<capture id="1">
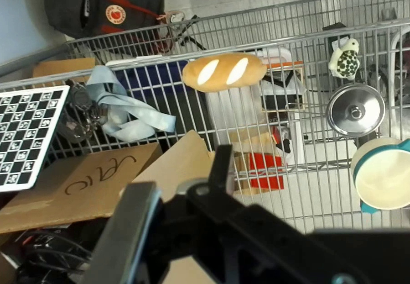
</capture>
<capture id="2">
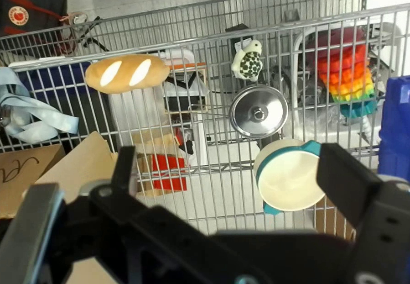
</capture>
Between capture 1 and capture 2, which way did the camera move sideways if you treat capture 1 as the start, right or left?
right

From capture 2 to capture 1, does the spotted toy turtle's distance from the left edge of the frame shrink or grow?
grow

